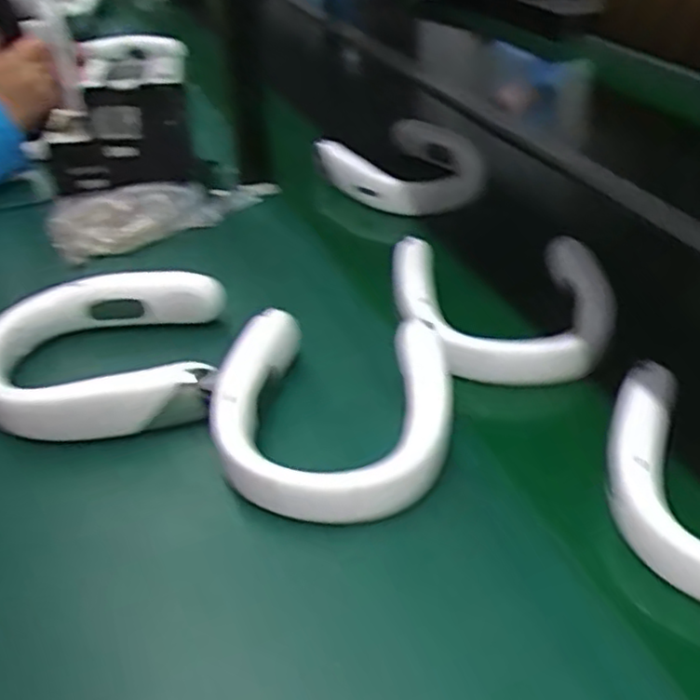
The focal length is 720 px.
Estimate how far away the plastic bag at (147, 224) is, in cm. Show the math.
Opposite edges: (47, 232), (280, 189)
Physical span ≈ 27.9 cm
Span in the image = √((280 - 47)² + (232 - 189)²) = 237 px
Depth = focal length · physical span / span in the image = 720 · 27.9 / 237 = 84.8 cm
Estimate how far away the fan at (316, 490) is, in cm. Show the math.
Opposite edges: (209, 416), (452, 416)
Physical span ≈ 19.1 cm
Span in the image = 452 - 209 = 243 px
Depth = focal length · physical span / span in the image = 720 · 19.1 / 243 = 56.6 cm
